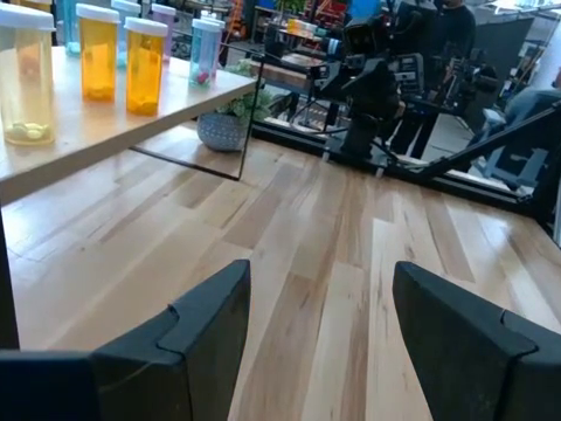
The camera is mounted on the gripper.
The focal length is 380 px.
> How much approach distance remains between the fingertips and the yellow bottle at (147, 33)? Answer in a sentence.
Counting only the direction the gripper points, the yellow bottle at (147, 33) is ahead of the jaw tips by 18.3 cm.
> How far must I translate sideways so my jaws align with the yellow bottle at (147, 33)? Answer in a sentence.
Laterally, the yellow bottle at (147, 33) lies away from the gripper tips by 11.0 cm to the left.
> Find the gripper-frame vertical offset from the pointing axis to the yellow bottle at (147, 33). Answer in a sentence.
The up/down move of the end effector in its own frame that lines it up with the yellow bottle at (147, 33) is 8.3 cm up.
